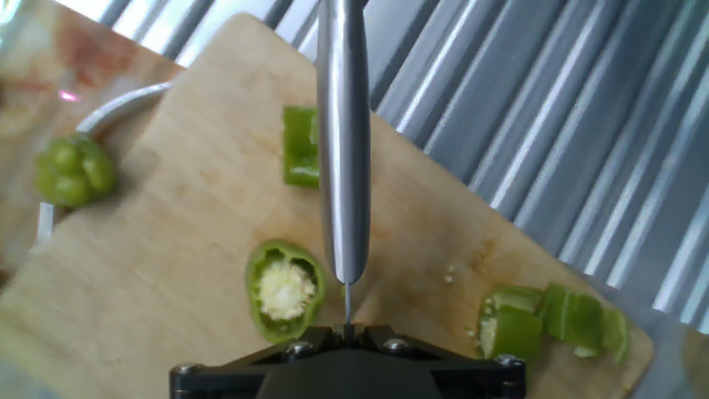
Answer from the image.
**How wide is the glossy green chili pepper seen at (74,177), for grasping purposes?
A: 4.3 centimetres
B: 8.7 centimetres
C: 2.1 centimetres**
A

